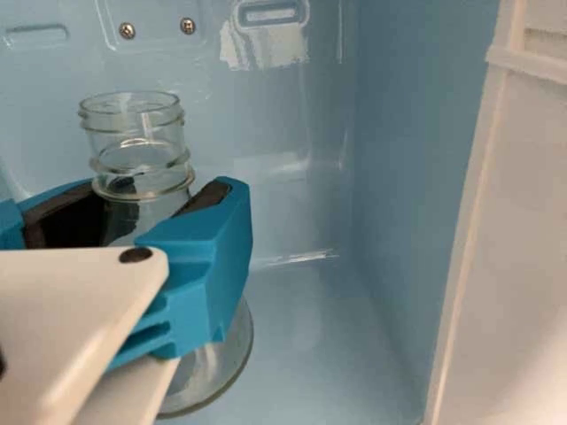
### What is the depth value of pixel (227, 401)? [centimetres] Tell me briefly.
17.7cm.

